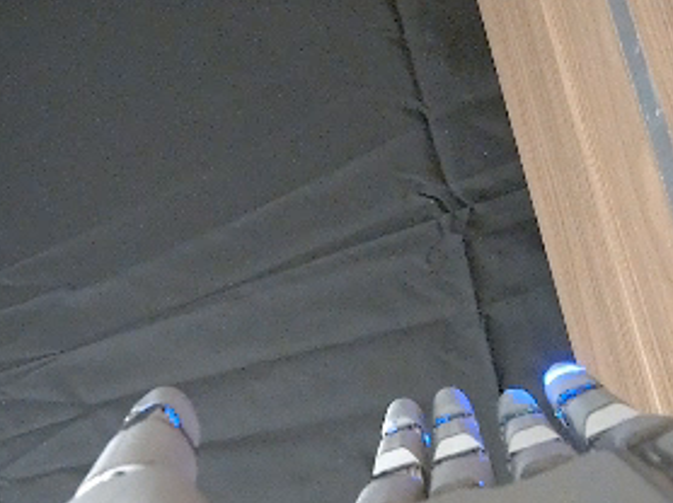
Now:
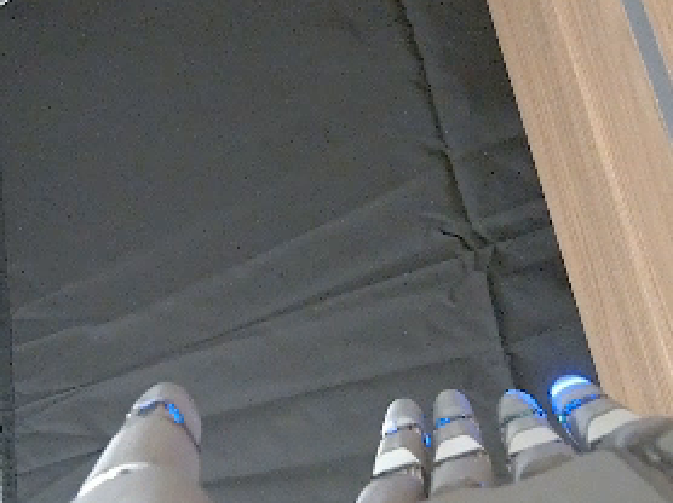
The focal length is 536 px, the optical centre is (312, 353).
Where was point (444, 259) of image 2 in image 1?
[421, 222]
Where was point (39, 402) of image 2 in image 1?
[18, 369]
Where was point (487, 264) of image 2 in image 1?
[463, 226]
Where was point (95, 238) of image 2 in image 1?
[70, 201]
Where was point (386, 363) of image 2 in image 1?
[363, 327]
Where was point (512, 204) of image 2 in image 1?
[488, 165]
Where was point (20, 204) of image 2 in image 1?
out of view
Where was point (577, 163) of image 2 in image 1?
[549, 117]
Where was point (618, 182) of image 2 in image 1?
[586, 134]
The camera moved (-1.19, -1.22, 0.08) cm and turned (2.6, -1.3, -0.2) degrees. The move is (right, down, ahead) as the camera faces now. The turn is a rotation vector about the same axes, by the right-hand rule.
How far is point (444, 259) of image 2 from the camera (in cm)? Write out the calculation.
In image 1: (421, 222)
Lens distortion: small, but non-square pixels can throw off triangulation
Depth by eye ~ 62.8 cm
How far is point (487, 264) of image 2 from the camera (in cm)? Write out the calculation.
In image 1: (463, 226)
Lens distortion: small, but non-square pixels can throw off triangulation
Depth by eye ~ 60.8 cm
